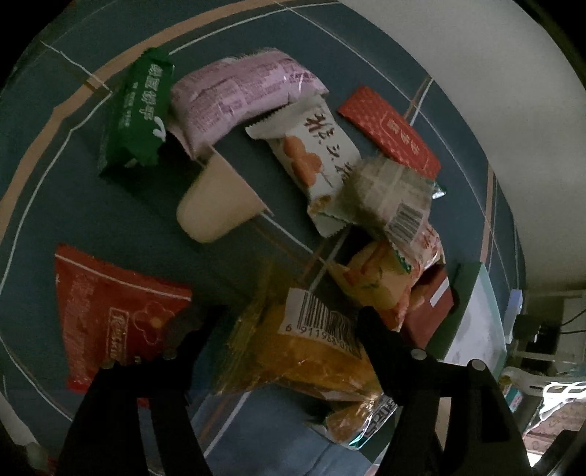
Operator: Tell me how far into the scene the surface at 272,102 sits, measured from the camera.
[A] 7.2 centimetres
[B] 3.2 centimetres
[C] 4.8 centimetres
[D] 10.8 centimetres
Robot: [D]
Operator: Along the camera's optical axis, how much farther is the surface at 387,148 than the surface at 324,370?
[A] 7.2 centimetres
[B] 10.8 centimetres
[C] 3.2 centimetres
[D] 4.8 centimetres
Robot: [A]
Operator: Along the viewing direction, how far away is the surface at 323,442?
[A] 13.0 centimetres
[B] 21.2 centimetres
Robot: [A]
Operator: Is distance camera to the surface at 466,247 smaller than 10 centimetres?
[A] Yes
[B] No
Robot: [B]
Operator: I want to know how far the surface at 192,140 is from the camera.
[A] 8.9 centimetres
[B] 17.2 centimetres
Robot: [A]
